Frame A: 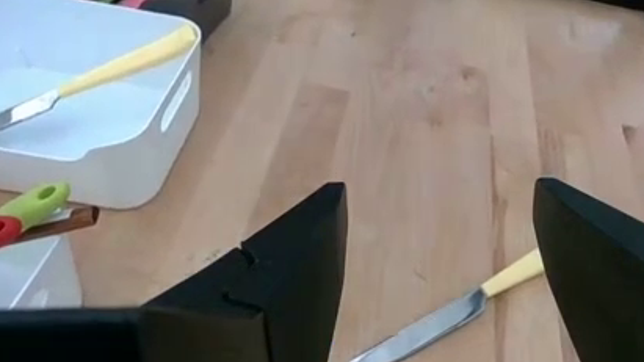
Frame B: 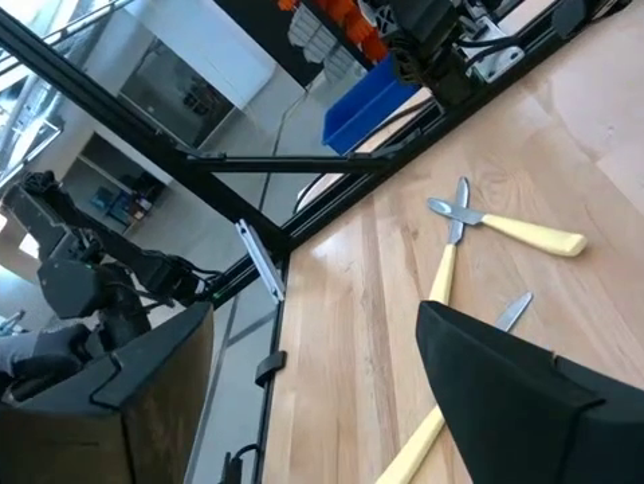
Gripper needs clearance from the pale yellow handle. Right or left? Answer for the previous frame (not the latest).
right
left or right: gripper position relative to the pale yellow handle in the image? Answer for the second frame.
left
